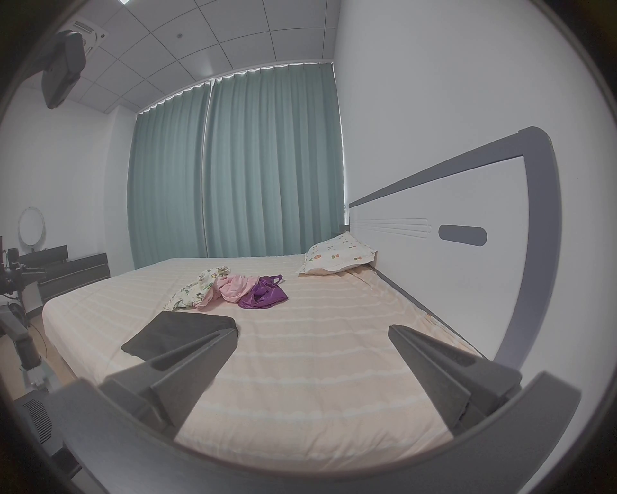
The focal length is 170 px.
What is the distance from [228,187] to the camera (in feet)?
5.863

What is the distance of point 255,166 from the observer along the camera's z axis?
174.7 cm

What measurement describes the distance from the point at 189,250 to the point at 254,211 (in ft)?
3.402

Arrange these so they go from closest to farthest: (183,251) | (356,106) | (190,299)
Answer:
(190,299), (356,106), (183,251)

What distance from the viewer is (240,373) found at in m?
0.289

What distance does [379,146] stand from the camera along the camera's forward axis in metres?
0.745

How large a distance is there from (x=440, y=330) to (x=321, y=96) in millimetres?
2402

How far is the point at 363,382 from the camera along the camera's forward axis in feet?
0.851

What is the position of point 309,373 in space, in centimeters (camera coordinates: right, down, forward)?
(0.2, 26.1, 29.5)

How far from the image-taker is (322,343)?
1.284ft

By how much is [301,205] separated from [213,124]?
157.4 cm

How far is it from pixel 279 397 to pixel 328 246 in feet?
3.418

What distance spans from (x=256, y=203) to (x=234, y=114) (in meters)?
1.209

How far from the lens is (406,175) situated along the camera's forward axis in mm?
533

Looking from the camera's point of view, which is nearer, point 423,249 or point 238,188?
point 423,249

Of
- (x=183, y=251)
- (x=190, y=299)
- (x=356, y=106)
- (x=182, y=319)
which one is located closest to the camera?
(x=182, y=319)

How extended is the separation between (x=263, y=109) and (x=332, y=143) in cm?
96.3

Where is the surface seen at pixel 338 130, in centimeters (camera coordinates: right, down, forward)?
(35.2, -134.6, 165.8)

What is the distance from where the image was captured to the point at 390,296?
60.0 centimetres

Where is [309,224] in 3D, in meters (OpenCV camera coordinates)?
(0.016, -0.261, 1.870)

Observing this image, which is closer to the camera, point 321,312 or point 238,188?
point 321,312

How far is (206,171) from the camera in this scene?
1747 millimetres

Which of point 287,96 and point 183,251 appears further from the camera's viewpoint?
point 183,251
